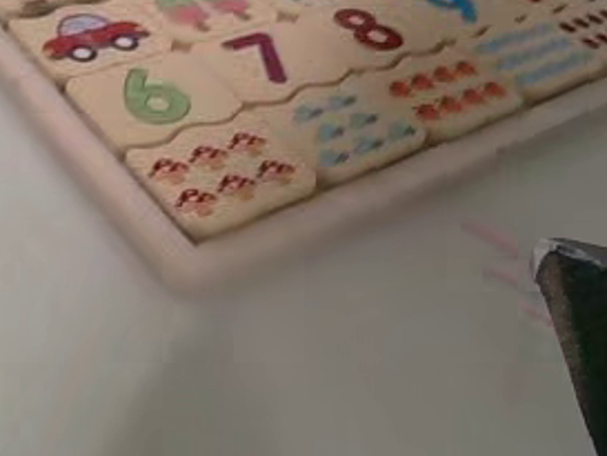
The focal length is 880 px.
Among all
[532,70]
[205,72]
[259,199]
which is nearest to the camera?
[259,199]

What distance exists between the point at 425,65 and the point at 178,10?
0.069m

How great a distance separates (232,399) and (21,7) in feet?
0.404

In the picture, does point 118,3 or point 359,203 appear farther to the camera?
point 118,3

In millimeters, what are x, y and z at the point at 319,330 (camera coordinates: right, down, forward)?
(3, 20, 178)

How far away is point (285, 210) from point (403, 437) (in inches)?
2.20

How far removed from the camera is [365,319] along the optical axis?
183 millimetres

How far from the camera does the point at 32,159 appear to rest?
191 millimetres

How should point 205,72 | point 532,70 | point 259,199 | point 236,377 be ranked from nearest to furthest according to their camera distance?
point 236,377
point 259,199
point 205,72
point 532,70

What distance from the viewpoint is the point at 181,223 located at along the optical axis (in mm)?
183

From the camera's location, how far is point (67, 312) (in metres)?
0.165

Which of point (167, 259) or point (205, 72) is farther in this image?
point (205, 72)

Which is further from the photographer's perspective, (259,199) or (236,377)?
(259,199)

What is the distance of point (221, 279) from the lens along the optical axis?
0.180m

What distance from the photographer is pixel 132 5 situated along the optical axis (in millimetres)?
235

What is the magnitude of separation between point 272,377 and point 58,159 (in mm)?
70

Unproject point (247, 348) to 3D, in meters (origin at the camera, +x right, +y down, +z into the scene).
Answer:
(-0.011, 0.023, 0.170)

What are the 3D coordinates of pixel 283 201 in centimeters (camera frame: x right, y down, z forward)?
(-0.5, -0.6, 19.6)

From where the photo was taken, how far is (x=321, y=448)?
0.159m

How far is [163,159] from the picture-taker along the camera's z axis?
0.195 m

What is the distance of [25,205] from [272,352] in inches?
2.39

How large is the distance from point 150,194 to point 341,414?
0.062 metres

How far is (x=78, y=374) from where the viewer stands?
0.156m
